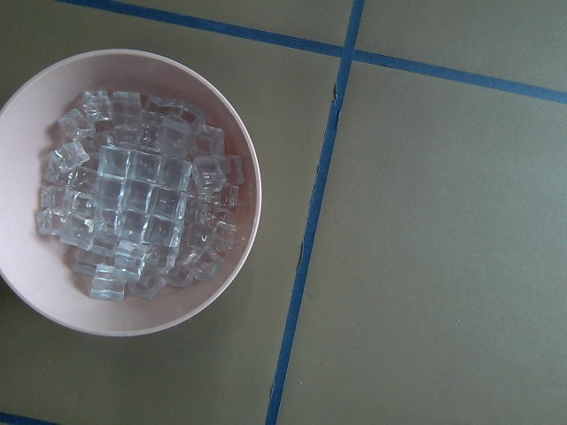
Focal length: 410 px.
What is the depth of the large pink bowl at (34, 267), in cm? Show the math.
Physical span ~ 20.1 cm
Opposite edges: (130, 50), (130, 335)
Span in pixels = 335 - 50 = 285 px
Distance from the camera = focal length * physical span / span in pixels = 410 * 20.1 / 285 = 28.9 cm
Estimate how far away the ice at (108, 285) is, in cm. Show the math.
Physical span ~ 2.8 cm
Opposite edges: (106, 300), (111, 265)
Span in pixels = sqrt((111 - 106)**2 + (300 - 265)**2) = 35 px
Distance from the camera = focal length * physical span / span in pixels = 410 * 2.8 / 35 = 32.8 cm
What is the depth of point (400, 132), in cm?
37.9
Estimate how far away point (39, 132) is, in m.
0.323
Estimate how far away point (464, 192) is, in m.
0.379
